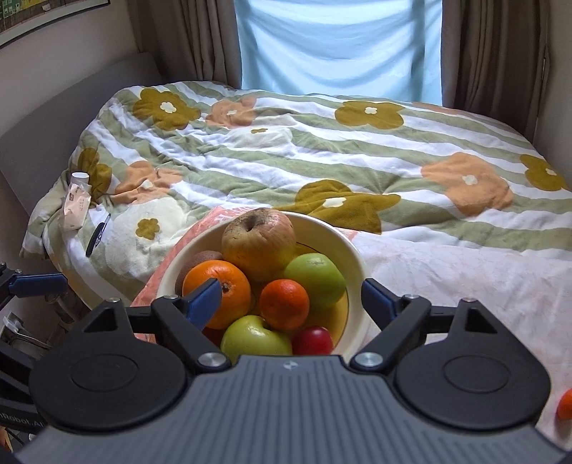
Which way does the small orange @ column 285, row 302 need to move relative to the camera to reach the cream ceramic bowl @ column 314, row 234, farther or closer?
Farther
Is the small orange @ column 285, row 302 more than 2 centimeters in width?
Yes
